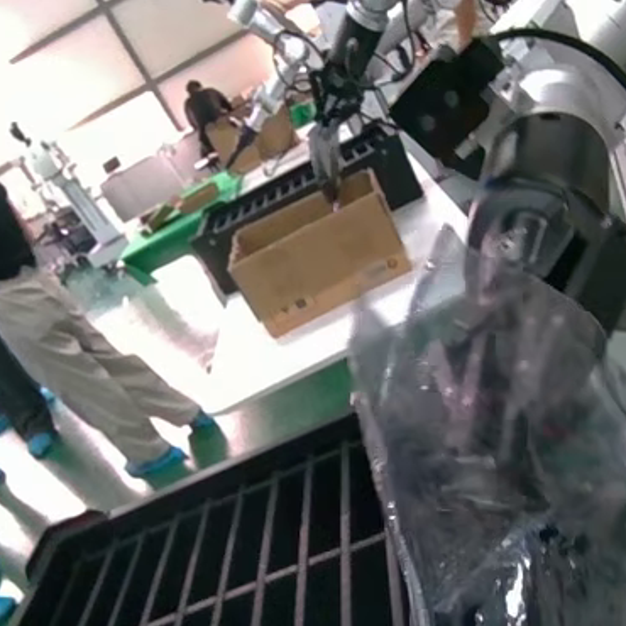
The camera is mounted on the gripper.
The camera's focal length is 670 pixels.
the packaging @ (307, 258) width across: 30 centimetres
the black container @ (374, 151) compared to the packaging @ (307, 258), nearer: the packaging
